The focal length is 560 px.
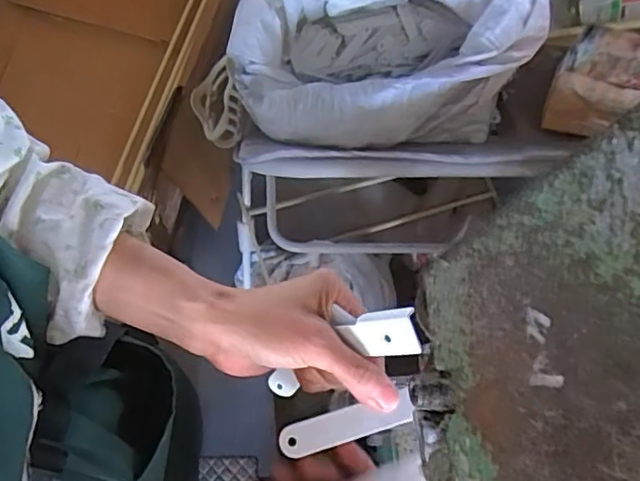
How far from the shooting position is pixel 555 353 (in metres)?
0.123

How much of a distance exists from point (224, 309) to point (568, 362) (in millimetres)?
230

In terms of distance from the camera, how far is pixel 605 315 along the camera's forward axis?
0.349 ft

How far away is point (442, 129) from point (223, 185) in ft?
1.808

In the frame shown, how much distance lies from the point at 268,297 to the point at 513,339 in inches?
8.10

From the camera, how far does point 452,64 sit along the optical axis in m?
0.669

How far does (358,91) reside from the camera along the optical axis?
64.5cm

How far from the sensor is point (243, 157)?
62.0 cm

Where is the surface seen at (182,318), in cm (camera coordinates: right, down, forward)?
(-8.4, 4.6, 33.0)

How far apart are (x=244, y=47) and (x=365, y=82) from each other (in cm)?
16.3

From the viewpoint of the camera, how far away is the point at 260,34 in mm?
688

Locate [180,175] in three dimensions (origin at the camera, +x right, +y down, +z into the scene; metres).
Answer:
(-0.272, -0.125, 1.044)

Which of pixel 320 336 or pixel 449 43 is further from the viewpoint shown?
pixel 449 43

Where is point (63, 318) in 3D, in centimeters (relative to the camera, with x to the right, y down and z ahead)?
(-16.0, 4.8, 33.3)

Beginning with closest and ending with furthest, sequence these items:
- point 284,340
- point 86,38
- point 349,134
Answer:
1. point 284,340
2. point 349,134
3. point 86,38

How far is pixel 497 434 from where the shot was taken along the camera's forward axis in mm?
149

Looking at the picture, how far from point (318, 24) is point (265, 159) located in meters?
0.319

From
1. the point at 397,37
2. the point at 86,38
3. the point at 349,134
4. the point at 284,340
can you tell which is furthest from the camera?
the point at 86,38

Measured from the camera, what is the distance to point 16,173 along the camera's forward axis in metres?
0.340

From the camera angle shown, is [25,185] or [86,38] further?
[86,38]

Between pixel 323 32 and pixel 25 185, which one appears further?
pixel 323 32

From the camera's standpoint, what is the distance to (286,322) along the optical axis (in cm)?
32.0

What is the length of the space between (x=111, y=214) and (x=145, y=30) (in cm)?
149.3
